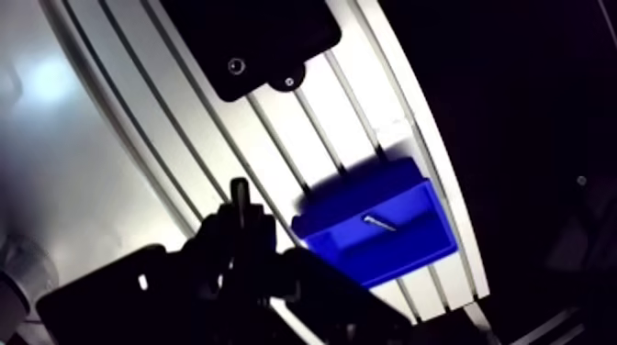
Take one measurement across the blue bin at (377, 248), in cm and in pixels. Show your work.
Real size ≈ 12.5 cm
Edges: (351, 181), (393, 278)
Size in pixels = √((393 − 351)² + (278 − 181)²) = 106 px
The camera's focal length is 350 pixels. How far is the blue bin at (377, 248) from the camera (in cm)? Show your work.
Depth = focal length × real size / size in pixels = 350 × 12.5 / 106 = 41.3 cm
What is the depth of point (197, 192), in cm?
44.5
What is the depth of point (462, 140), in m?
0.988
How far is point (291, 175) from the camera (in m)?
0.425
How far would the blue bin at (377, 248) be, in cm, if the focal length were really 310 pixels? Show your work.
Depth = focal length × real size / size in pixels = 310 × 12.5 / 106 = 36.6 cm
